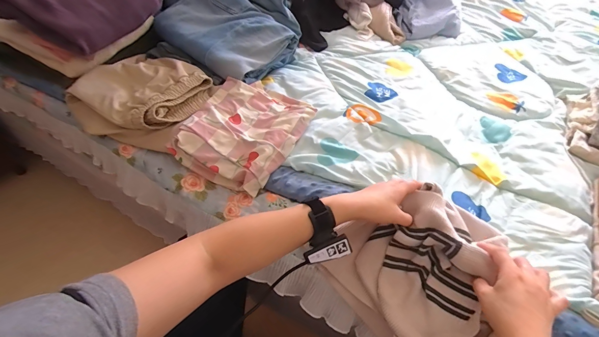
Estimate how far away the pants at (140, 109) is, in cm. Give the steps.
Edge pixels: (66, 101), (216, 87)
Physical size ≈ 34.2 cm
Size in pixels = √((216 − 66)² + (101 − 87)²) = 151 px
Focal length ≈ 300 px
Depth = focal length × physical size ÷ size in pixels = 300 × 34.2 ÷ 151 = 67.9 cm
